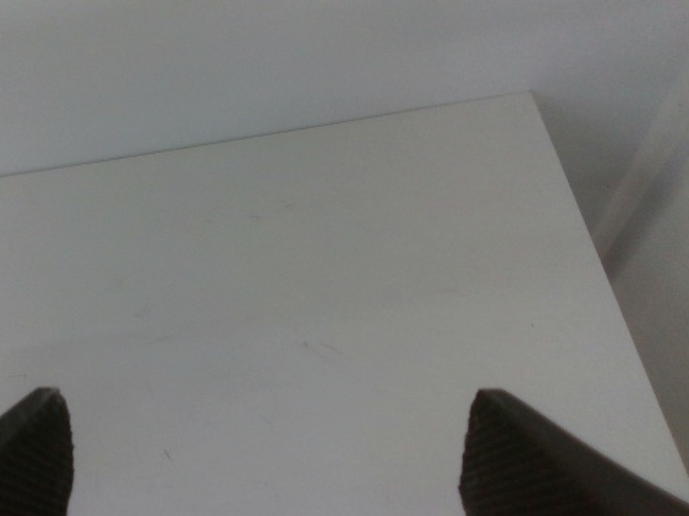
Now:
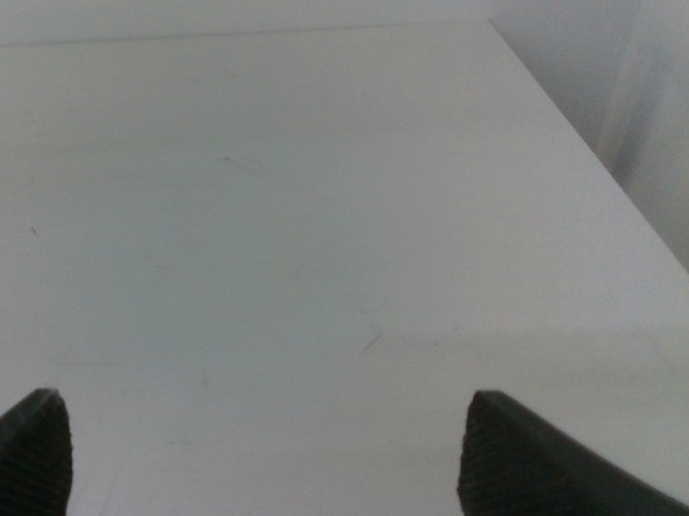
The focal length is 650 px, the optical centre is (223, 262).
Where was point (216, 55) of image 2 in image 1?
[273, 171]
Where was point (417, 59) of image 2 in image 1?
[469, 171]
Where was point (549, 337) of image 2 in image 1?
out of view
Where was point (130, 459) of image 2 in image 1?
out of view
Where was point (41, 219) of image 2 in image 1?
[178, 448]
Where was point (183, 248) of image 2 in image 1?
[304, 483]
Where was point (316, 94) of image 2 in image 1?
[379, 239]
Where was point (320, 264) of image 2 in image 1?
[418, 500]
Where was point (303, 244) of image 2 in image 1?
[400, 472]
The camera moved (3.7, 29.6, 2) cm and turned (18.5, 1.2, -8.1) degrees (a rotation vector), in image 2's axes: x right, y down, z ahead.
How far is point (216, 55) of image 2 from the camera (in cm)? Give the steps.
Match in image 1: (273, 171)
Lens distortion: small
Without the rotation = (273, 171) rotated by (-18.5, -1.2, 8.1) degrees = (257, 389)
Disparity in y = 389 − 55 = 334 px
Pixels from centre = 389 − 262 = 127 px
Depth = (focal length × move down − pixels from centre × move ahead) / disparity = (650 × 29.6 − 127 × 2) / 334 = (19240 − 254) / 334 = 18986 / 334 = 56.8 cm
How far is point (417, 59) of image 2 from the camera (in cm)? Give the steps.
Match in image 1: (469, 171)
Lens distortion: small
Without the rotation = (469, 171) rotated by (-18.5, -1.2, 8.1) degrees = (453, 417)
Disparity in y = 417 − 59 = 358 px
Pixels from centre = 417 − 262 = 155 px
Depth = (focal length × move down − pixels from centre × move ahead) / disparity = (650 × 29.6 − 155 × 2) / 358 = (19240 − 310) / 358 = 18930 / 358 = 52.9 cm
